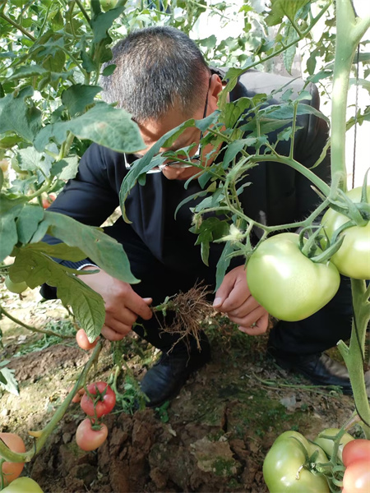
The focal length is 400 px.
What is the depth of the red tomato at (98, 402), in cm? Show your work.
Edge pixels: (98, 381), (98, 418)
Real size ≈ 9.6 cm
Apparent size = 418 − 381 = 37 px
Distance from the camera = focal length × real size / apparent size = 400 × 9.6 / 37 = 103.8 cm
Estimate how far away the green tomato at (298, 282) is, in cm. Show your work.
Edge pixels: (257, 245), (321, 309)
Real size ≈ 10.1 cm
Apparent size = √((321 − 257)² + (309 − 245)²) = 91 px
Distance from the camera = focal length × real size / apparent size = 400 × 10.1 / 91 = 44.4 cm
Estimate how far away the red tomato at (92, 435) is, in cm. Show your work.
Edge pixels: (87, 417), (87, 451)
Real size ≈ 8.4 cm
Apparent size = 451 − 417 = 34 px
Distance from the camera = focal length × real size / apparent size = 400 × 8.4 / 34 = 98.8 cm
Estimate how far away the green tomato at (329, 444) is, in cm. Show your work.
Edge pixels: (314, 440), (342, 454)
Real size ≈ 5.9 cm
Apparent size = √((342 − 314)² + (454 − 440)²) = 31 px
Distance from the camera = focal length × real size / apparent size = 400 × 5.9 / 31 = 76.1 cm
